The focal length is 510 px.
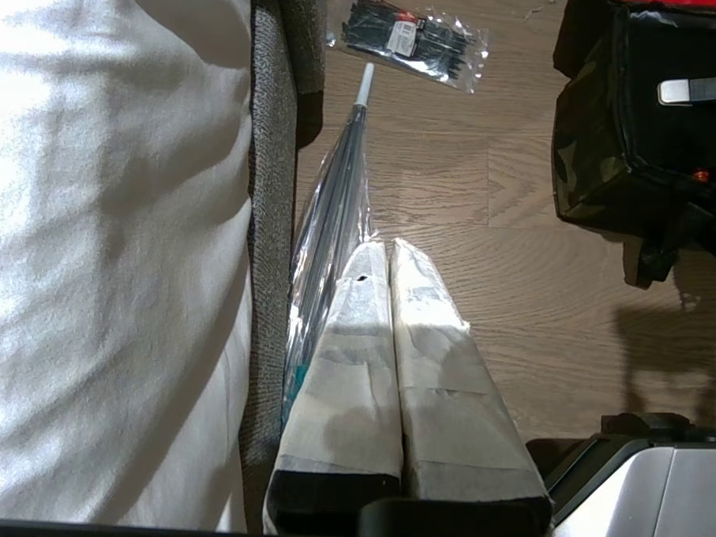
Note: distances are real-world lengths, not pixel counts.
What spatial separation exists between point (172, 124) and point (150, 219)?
0.041 metres

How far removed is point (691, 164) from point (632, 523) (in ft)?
1.263

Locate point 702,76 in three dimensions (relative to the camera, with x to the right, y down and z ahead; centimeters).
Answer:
(38.4, -21.3, 59.0)

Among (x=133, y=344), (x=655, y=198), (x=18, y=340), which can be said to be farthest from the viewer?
(x=655, y=198)

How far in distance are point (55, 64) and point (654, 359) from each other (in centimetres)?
74.0

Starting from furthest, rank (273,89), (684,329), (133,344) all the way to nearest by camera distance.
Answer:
(684,329), (273,89), (133,344)

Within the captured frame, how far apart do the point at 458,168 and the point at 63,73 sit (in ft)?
2.042

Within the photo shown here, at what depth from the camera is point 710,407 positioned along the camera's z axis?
0.676m

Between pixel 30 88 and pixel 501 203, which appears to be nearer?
pixel 30 88

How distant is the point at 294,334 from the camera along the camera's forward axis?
0.625 m

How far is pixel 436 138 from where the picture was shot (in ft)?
2.399

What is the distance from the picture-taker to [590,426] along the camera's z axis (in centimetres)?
66.9

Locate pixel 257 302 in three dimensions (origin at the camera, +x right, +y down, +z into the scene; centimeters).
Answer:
(-7.5, 2.6, 38.1)

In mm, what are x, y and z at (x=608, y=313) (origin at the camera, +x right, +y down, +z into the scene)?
(332, 60, 694)

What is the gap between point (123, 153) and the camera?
177 millimetres

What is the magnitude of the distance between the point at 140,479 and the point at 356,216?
0.529m

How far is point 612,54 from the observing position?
1.963 ft

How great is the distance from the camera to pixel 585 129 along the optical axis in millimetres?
647

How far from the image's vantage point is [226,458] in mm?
276

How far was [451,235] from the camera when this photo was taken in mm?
709

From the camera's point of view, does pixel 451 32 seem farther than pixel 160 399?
Yes

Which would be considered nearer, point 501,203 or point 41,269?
point 41,269

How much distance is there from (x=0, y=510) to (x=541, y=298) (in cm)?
66.1
